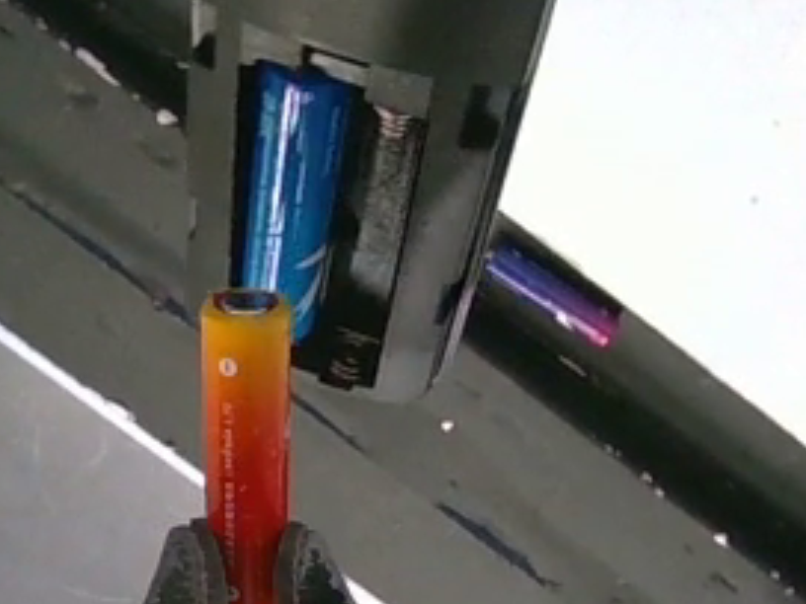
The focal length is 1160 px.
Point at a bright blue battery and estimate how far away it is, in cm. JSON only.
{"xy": [303, 105], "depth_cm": 12.5}
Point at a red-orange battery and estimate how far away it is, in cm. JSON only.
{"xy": [244, 324], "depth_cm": 12.6}
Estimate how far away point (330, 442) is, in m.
0.394
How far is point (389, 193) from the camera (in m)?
0.132
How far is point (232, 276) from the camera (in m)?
0.150
